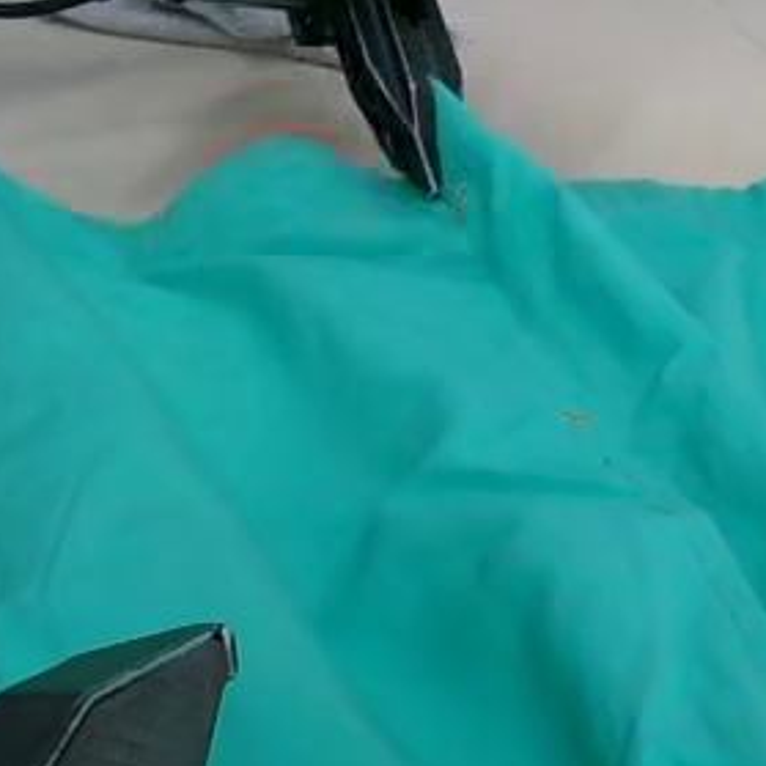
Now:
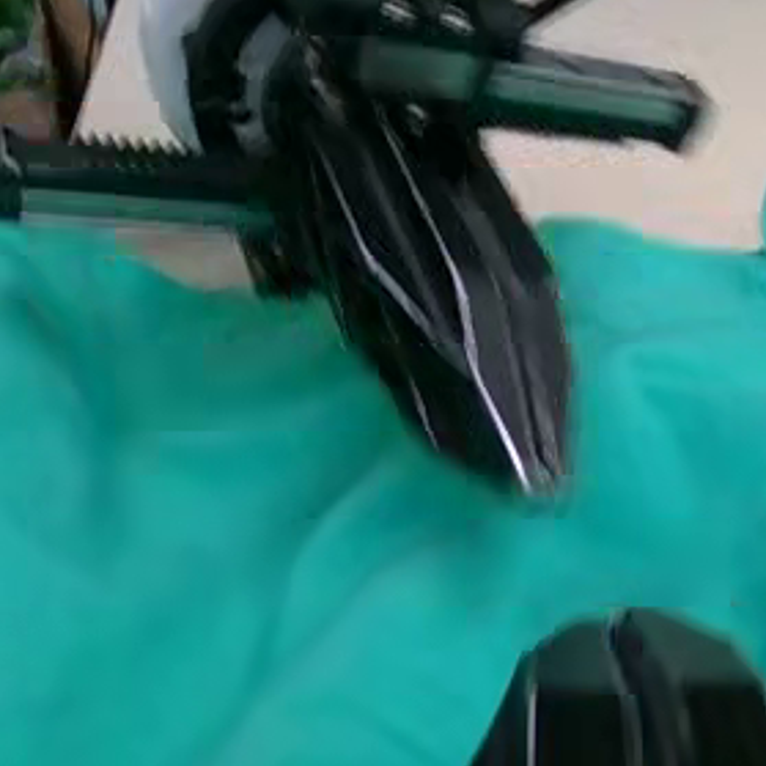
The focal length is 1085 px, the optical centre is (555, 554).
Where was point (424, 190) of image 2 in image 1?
moved
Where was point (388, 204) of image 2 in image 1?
moved
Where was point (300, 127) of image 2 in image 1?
moved
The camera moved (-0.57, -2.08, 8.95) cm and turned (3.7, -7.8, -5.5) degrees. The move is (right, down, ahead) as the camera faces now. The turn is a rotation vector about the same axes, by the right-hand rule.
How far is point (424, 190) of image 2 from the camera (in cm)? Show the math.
Same point in image 1: it moved, so can't triangulate
Estimated depth ~ 17.3 cm
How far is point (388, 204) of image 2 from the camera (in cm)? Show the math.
Same point in image 1: it moved, so can't triangulate
Estimated depth ~ 17.2 cm
